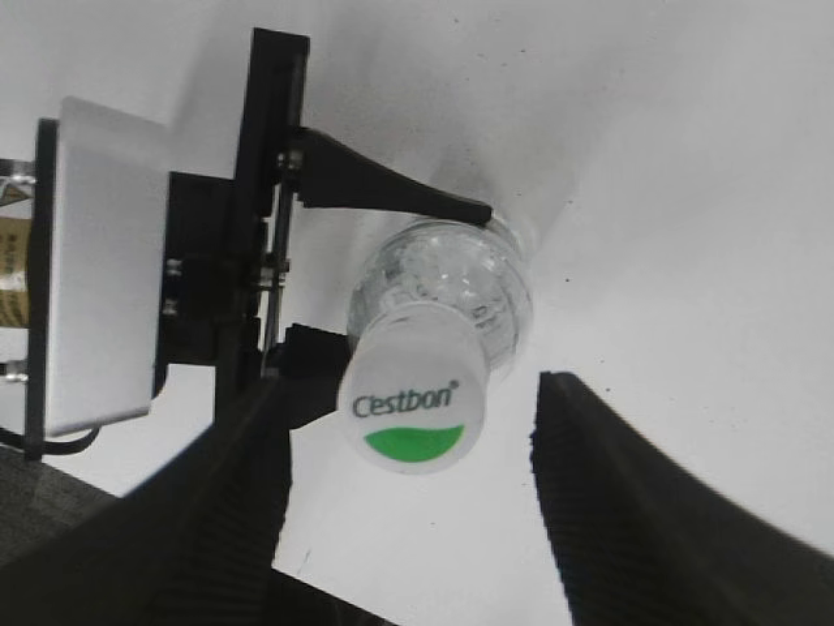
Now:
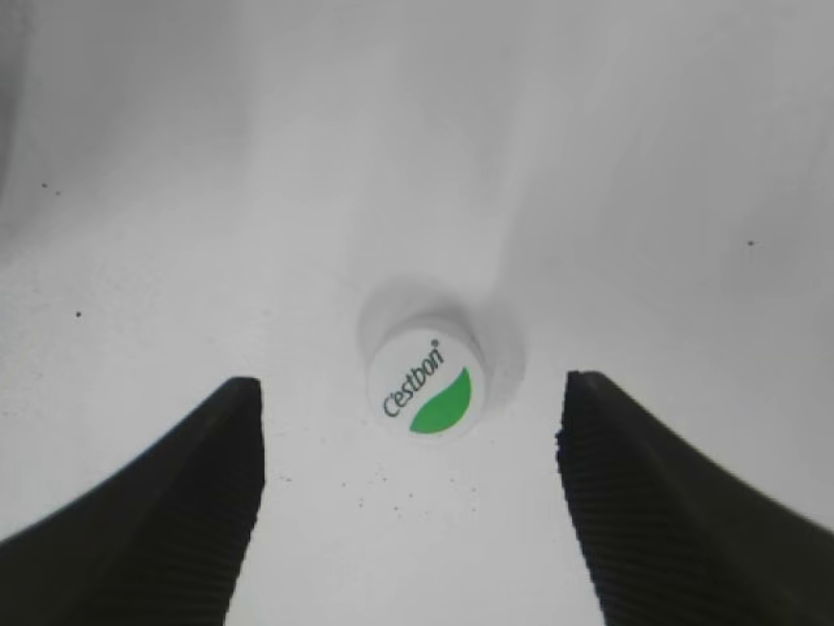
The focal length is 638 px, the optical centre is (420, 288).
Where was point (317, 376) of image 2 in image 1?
[729, 380]
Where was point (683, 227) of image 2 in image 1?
out of view
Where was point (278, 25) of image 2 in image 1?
[777, 187]
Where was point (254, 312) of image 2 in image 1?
[703, 337]
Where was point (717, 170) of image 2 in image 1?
out of view
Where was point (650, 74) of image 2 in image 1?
out of view
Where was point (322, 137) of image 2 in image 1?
[781, 252]
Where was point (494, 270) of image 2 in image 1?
out of view
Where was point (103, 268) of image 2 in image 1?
[618, 294]
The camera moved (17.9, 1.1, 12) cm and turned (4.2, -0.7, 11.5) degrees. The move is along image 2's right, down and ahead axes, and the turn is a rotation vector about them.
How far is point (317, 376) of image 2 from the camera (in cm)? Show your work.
Same point in image 1: (729, 380)
Lens distortion: small
Corrected for the turn = (729, 380) rotated by (-4.2, 0.7, -11.5) degrees = (759, 363)
Shift in x = 759 - 317 = 442 px
Pixels from centre = 759 - 420 = 339 px
Depth = (focal length × move right - pixels from centre × move ahead) / shift = (638 × 17.9 - 339 × 12) / 442 = (11420.2 - 4068) / 442 = 7352.2 / 442 = 16.6 cm
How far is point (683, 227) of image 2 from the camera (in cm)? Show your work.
Same point in image 1: out of view, so can't triangulate
Estimated depth ≈ 15.0 cm
